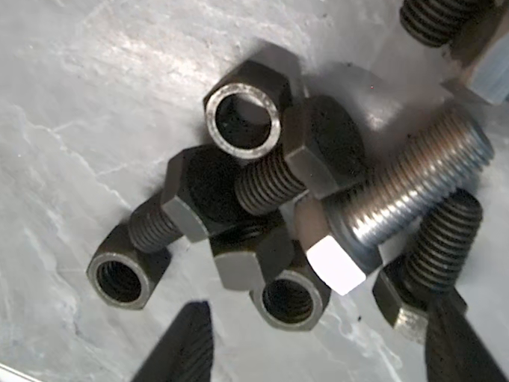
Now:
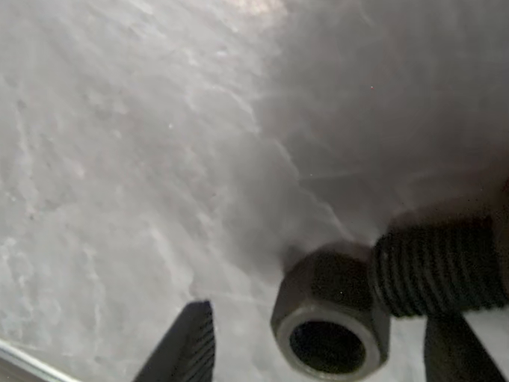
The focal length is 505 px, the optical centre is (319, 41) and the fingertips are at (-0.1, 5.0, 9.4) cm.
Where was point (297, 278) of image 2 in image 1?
[105, 243]
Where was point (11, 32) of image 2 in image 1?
out of view
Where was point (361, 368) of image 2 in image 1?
[141, 294]
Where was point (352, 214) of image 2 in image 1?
[130, 194]
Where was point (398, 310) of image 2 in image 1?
[142, 246]
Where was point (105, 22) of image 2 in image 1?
out of view
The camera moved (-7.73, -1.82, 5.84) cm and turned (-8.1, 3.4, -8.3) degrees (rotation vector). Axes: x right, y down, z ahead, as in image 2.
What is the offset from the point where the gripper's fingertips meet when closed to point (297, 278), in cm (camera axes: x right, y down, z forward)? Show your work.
Match in image 1: (105, 243)
Lens distortion: small
With the camera's turn undone = (105, 243) rotated by (8.1, -3.4, 8.3) degrees = (57, 135)
Shift in x = 57 - 297 = -240 px
Pixels from centre = 57 - 319 = -262 px
Depth = (focal length · move right - pixels from centre · move ahead) / shift = (505 · (-7.73) - (-262) · 5.84) / (-240) = (-3903.65 - (-1530.08)) / (-240) = -2373.57 / (-240) = 9.9 cm
Right of the camera ≈ -0.4 cm
Down from the camera ≈ 4.4 cm
Offset = (right, down, depth) - fingertips = (-0.4, 4.4, 9.9) - (-0.1, 5.0, 9.4) = (-0.3, -0.6, 0.5) cm
Between the fingers? maybe
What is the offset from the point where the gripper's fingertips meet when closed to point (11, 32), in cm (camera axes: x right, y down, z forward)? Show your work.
Match in image 1: out of view, so can't triangulate
Depth by eye ≈ 9.5 cm
Right of the camera = (x - centre x) · depth / focal length = (11 - 319) · 9.5 / 505 = -5.8 cm
Down from the camera = (y - centre y) · depth / focal length = (32 - 41) · 9.5 / 505 = -0.2 cm
Offset = (right, down, depth) - fingertips = (-5.8, -0.2, 9.5) - (-0.1, 5.0, 9.4) = (-5.7, -5.2, 0.1) cm
Between the fingers? no
